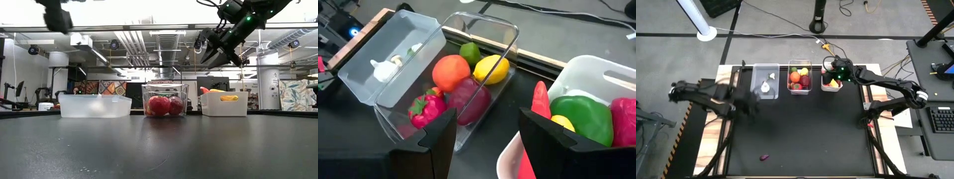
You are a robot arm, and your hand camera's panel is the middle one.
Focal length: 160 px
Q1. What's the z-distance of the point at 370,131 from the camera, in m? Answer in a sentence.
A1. The z-distance from the camera to the point at 370,131 is 0.384 m.

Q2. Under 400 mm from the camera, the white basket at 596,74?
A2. yes

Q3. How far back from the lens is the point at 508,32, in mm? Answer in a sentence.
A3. In this image, the depth of the point at 508,32 is roughly 277 mm.

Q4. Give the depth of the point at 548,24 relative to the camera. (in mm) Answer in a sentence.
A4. From the lens, the point at 548,24 is about 1444 mm away.

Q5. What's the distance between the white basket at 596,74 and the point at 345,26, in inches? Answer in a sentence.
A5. The direct distance between the white basket at 596,74 and the point at 345,26 works out to 86.3 in.

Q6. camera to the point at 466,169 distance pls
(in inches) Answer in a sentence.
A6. Relative to the camera, the point at 466,169 sits at a depth of 10.7 in.

